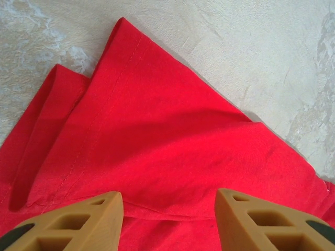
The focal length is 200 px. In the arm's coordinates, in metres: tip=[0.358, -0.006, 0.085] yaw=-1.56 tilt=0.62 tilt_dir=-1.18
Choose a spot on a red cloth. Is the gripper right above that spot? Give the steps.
Red cloth: at (157, 136)
Where the gripper would land: (121, 158)
Gap right in the picture ≈ 0.031 m
Gap up in the picture ≈ 0.009 m
Picture right, in the arm's axes = (cos(yaw), sin(yaw)) = (cos(-1.56), sin(-1.56)) = (0.011, -1.000)
Picture up, in the arm's axes = (-sin(yaw), cos(yaw)) = (1.000, 0.011)
Move = gap right * picture right + gap up * picture up = 0.031 * (0.011, -1.000) + 0.009 * (1.000, 0.011) = (0.009, -0.031) m
Target = tip + move = (0.358, -0.006) + (0.009, -0.031) = (0.367, -0.037) m
Length of the move = sqrt(0.009^2 + (-0.031)^2) = 0.032 m
Lined up (within 0.02 m)? 0.032 >= 0.02, so no
